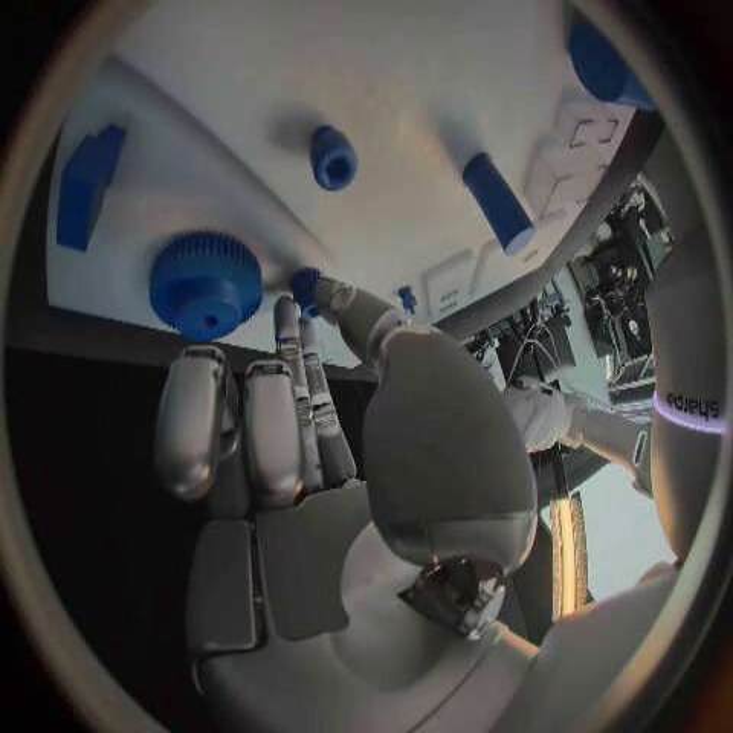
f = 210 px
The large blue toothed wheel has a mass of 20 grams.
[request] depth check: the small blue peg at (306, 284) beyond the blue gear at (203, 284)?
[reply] yes
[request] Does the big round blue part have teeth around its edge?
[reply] Yes, the big round blue part has teeth around its rim.
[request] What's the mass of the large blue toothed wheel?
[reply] The large blue toothed wheel has a mass of 20 grams.
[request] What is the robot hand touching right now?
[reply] The robot hand is pinching a small blue part between its thumb and fingers.
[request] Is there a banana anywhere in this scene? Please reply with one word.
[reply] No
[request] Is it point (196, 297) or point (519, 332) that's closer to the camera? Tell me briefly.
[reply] Looks like point (196, 297).
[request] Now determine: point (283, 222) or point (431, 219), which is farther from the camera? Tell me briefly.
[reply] It's point (431, 219).
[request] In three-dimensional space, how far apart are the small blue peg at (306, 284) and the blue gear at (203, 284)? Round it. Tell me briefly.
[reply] About 6 cm apart.
